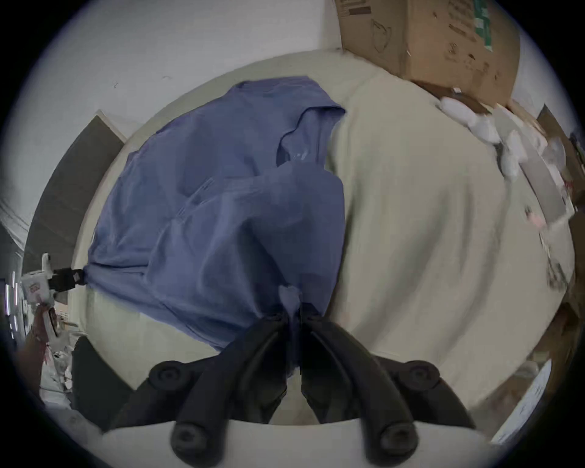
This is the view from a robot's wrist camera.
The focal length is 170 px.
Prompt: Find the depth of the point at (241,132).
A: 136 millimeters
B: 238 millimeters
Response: B

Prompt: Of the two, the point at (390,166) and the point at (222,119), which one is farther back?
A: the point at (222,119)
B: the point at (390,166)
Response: A

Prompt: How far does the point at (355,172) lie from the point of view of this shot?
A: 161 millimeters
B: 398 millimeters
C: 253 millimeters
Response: A

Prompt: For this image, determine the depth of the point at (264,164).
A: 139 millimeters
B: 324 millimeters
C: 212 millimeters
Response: C

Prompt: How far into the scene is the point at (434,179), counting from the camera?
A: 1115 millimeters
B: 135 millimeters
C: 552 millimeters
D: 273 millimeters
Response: B

